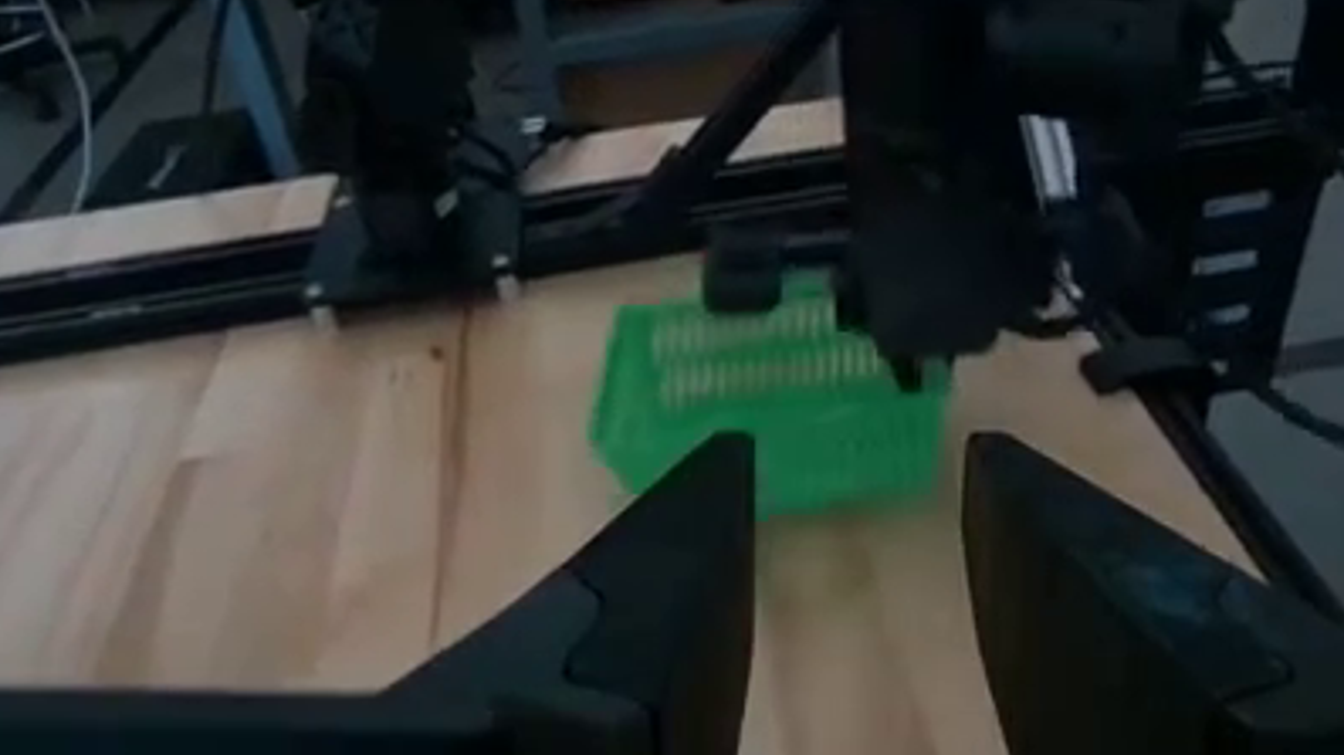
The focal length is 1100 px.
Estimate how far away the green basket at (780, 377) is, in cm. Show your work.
Actual size: about 15.0 cm
Opposite edges: (600, 397), (946, 397)
Size in the image = 946 - 600 = 346 px
Distance from the camera = focal length * actual size / size in the image = 1100 * 15.0 / 346 = 47.7 cm
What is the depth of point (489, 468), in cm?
53.3
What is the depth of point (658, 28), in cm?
225.6
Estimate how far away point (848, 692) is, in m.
0.414
